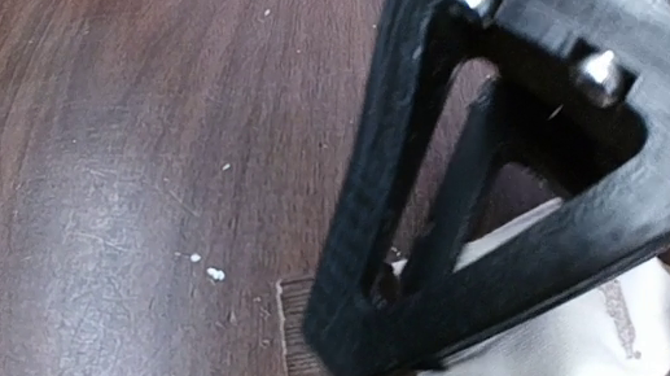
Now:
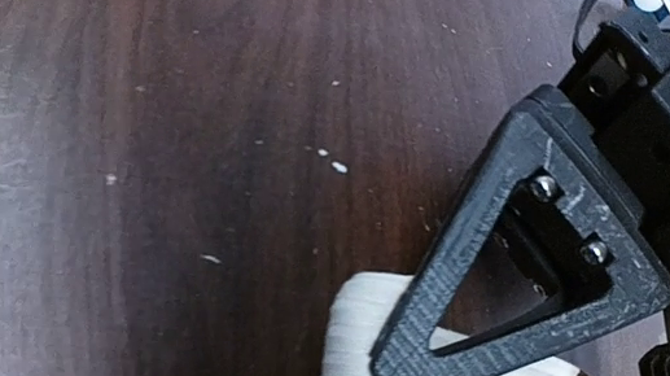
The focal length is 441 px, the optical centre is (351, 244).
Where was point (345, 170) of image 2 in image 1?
[222, 277]
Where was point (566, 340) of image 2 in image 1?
moved
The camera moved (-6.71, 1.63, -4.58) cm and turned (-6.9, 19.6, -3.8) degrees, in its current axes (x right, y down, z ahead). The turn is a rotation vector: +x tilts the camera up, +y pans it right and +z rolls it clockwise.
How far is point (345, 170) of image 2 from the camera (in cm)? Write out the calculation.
Same point in image 1: (222, 277)
Lens distortion: small
Without the rotation = (222, 277) rotated by (6.9, -19.6, 3.8) degrees = (31, 209)
Shift in x = 31 − 345 = -314 px
Pixels from centre = 31 − 351 = -320 px
Depth = (focal length × move right − pixels from centre × move ahead) / shift = (441 × (-6.71) − (-320) × (-4.58)) / (-314) = (-2959.11 − 1465.6) / (-314) = -4424.71 / (-314) = 14.1 cm
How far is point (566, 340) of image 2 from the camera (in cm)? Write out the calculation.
Same point in image 1: it moved, so can't triangulate
Depth by eye ≈ 9.7 cm
